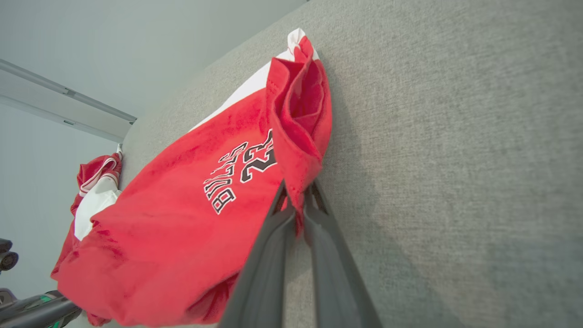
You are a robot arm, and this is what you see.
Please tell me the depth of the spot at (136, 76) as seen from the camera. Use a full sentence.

The spot at (136, 76) has a depth from the camera of 762 mm.

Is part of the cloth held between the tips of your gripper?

Yes, a fold of the cloth is between the gripper tips.

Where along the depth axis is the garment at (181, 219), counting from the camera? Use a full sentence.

The garment at (181, 219) lies at roughly 155 mm from the camera.

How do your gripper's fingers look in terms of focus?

Blurry

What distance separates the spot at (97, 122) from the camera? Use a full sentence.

The depth of the spot at (97, 122) is 896 mm.

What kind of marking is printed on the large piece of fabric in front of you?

Dark lettering and numbers with white outlines

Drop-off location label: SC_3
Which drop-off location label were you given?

SC_3

